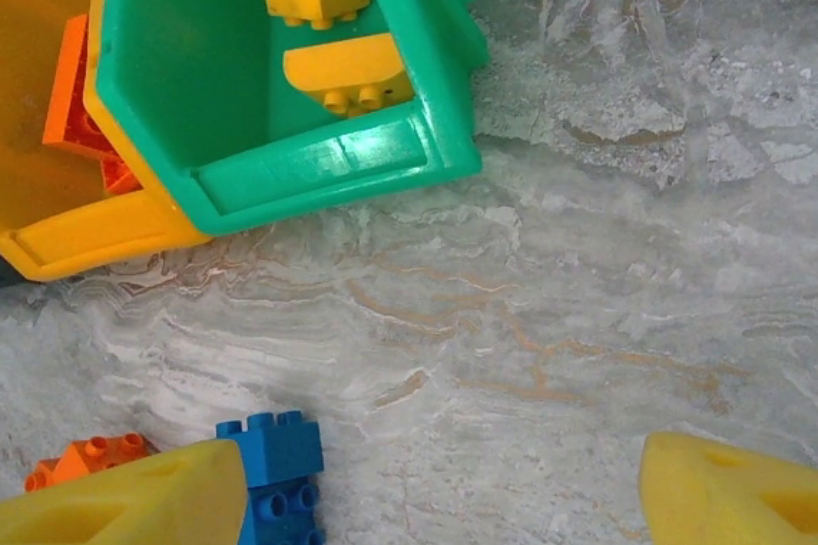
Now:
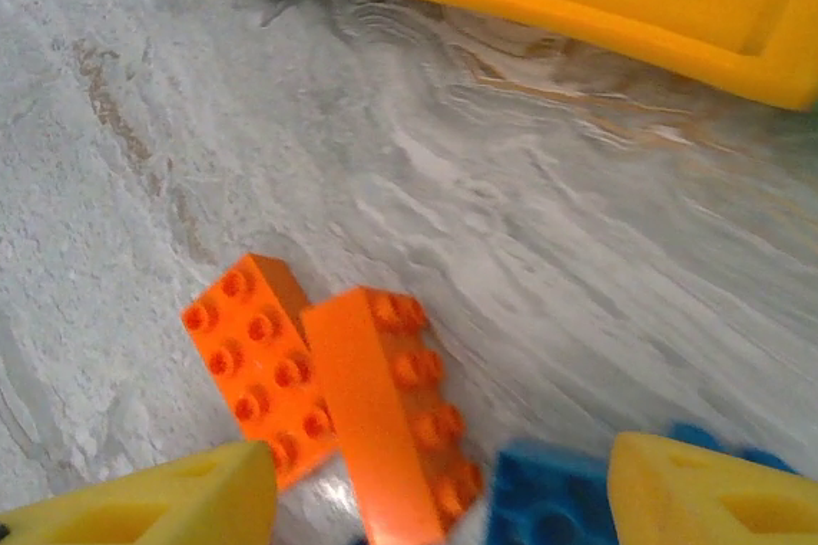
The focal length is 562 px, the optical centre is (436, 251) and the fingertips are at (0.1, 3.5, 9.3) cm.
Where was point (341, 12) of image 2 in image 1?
[66, 296]
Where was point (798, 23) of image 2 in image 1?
[163, 214]
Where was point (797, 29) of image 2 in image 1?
[165, 216]
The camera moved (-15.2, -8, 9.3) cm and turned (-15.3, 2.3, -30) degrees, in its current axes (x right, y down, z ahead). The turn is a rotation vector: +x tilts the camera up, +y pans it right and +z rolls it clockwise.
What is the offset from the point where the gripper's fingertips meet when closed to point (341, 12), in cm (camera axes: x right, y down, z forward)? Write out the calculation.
Match in image 1: (66, 296)
Lens distortion: small
Corrected for the turn = (66, 296) rotated by (15.3, -2.3, 30) degrees = (79, -67)
Parallax in x = 79 − 341 = -262 px
Pixels from centre = 79 − 436 = -357 px
Depth = (focal length × move right − pixels from centre × move ahead) ÷ parallax = (562 × (-15.2) − (-357) × 9.3) ÷ (-262) = (-8542.4 − (-3320.1)) ÷ (-262) = -5222.3 ÷ (-262) = 19.9 cm
Right of the camera = (x − centre x) × depth ÷ focal length = (341 − 436) × 19.9 ÷ 562 = -3.4 cm
Down from the camera = (y − centre y) × depth ÷ focal length = (12 − 251) × 19.9 ÷ 562 = -8.5 cm
From the fingertips = (right, down, depth) − fingertips = (-3.4, -8.5, 19.9) − (0.1, 3.5, 9.3) = (-3.5, -12.0, 10.6) cm
Between the fingers? no
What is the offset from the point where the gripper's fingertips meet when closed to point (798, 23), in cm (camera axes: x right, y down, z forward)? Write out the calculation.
Match in image 1: (163, 214)
Lens distortion: small
Corrected for the turn = (163, 214) rotated by (15.3, -2.3, 30) degrees = (212, -96)
Parallax in x = 212 − 798 = -586 px
Pixels from centre = 212 − 436 = -224 px
Depth = (focal length × move right − pixels from centre × move ahead) ÷ parallax = (562 × (-15.2) − (-224) × 9.3) ÷ (-586) = (-8542.4 − (-2083.2)) ÷ (-586) = -6459.2 ÷ (-586) = 11.0 cm
Right of the camera = (x − centre x) × depth ÷ focal length = (798 − 436) × 11.0 ÷ 562 = 7.1 cm
Down from the camera = (y − centre y) × depth ÷ focal length = (23 − 251) × 11.0 ÷ 562 = -4.5 cm
From the fingertips = (right, down, depth) − fingertips = (7.1, -4.5, 11.0) − (0.1, 3.5, 9.3) = (7.0, -8.0, 1.7) cm
Between the fingers? no
